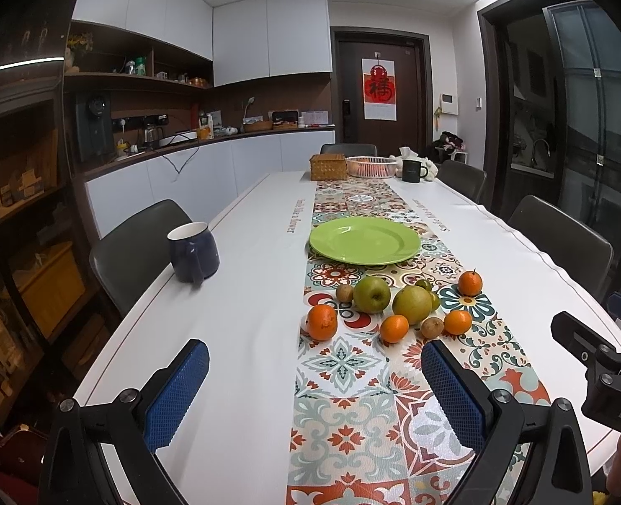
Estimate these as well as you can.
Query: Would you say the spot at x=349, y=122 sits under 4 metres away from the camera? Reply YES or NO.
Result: YES
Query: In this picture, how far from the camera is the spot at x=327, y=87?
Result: ~2014 millimetres
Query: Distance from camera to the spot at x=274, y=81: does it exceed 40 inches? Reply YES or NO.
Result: YES
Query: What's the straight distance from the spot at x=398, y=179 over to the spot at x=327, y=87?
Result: ~1513 millimetres
